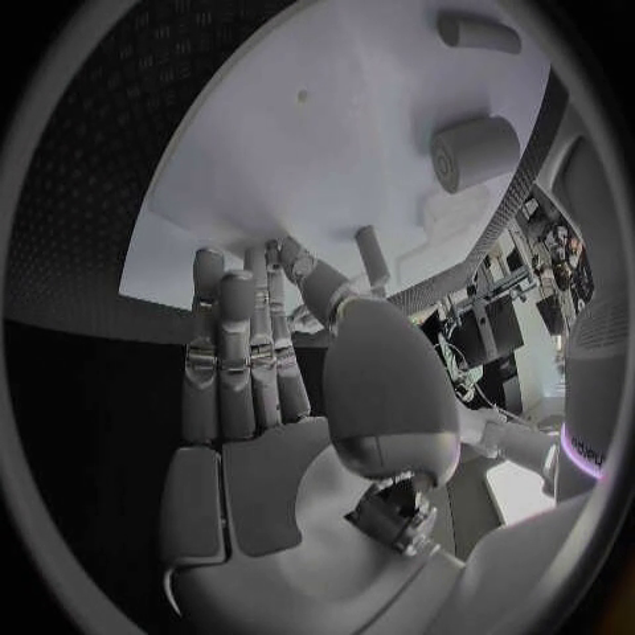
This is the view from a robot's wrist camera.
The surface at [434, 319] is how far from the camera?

That's 81.2 inches.

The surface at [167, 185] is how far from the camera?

That's 2.4 inches.

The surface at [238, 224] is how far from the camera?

That's 4.0 inches.

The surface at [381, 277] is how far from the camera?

That's 4.7 inches.

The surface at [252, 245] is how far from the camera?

That's 4.8 inches.

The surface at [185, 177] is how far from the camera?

That's 2.5 inches.

